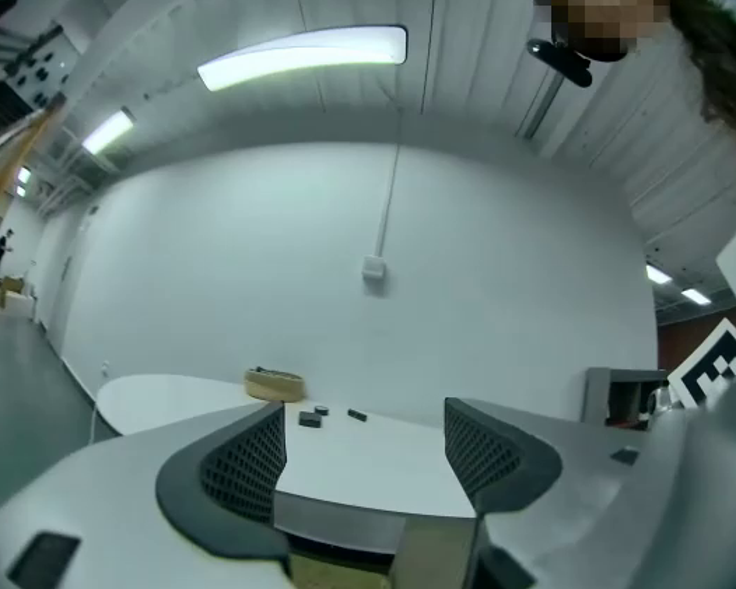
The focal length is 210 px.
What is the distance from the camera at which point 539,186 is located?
101.5cm

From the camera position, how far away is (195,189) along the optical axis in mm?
1210

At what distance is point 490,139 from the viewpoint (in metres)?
1.15

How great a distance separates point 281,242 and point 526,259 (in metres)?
1.21

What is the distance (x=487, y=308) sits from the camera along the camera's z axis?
33.12 inches

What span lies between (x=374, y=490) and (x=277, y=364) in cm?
67.5

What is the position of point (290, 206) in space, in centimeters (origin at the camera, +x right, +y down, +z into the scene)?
(-41.8, -47.7, 106.3)

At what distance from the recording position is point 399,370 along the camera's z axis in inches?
31.46

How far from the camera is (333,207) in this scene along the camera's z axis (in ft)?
3.40

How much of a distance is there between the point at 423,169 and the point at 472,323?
0.87 meters

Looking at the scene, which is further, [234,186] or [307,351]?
[234,186]

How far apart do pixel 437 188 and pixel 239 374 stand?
4.375 feet

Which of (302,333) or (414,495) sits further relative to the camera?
(302,333)

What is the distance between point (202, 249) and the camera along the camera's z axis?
1.04 meters

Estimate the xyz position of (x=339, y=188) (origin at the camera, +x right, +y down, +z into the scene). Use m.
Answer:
(-0.155, -0.575, 1.073)

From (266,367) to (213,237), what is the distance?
0.82m

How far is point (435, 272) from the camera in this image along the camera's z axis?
903 millimetres

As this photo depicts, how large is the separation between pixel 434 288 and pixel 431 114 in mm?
1367

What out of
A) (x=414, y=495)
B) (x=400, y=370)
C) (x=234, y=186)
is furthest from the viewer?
(x=234, y=186)

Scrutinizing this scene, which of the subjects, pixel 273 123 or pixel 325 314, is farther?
pixel 273 123

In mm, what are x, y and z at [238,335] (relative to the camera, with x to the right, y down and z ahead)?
(-597, 184, 881)

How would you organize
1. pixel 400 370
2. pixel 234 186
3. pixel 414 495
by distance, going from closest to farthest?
pixel 414 495 → pixel 400 370 → pixel 234 186

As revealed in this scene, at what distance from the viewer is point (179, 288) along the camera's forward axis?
0.98 metres
